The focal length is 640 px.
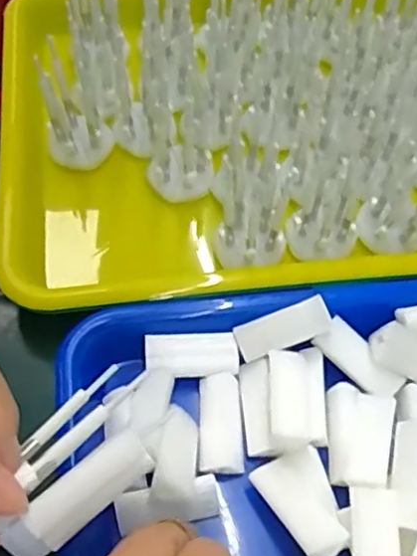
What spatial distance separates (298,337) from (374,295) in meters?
0.046

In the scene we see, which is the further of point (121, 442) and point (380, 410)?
point (380, 410)

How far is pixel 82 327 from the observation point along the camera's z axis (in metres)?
0.307

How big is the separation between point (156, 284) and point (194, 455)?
0.086m

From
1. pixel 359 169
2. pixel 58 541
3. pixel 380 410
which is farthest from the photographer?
pixel 359 169

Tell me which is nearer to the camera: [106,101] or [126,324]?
[126,324]

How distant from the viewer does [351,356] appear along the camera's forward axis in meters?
0.316

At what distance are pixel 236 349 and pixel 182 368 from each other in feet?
0.093

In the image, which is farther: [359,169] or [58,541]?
[359,169]

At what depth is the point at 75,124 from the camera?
387 mm

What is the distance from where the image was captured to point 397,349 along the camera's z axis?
305 millimetres

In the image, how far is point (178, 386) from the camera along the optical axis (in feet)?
1.012

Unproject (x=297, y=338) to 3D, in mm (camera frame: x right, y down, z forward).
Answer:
(43, 29, 309)

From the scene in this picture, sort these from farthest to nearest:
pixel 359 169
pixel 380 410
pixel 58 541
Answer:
pixel 359 169 > pixel 380 410 > pixel 58 541

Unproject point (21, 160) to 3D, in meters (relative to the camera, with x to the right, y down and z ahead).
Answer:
(-0.109, -0.069, 0.371)

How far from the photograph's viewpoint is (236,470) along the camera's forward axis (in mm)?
292

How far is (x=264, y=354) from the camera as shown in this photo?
0.312 m

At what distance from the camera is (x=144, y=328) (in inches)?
12.38

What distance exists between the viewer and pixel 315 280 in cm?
32.2

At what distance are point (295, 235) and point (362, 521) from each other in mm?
155

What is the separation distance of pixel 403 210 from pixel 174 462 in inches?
7.37

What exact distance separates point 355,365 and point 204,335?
76mm

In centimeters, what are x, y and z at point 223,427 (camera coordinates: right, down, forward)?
(0.7, 7.1, 30.0)
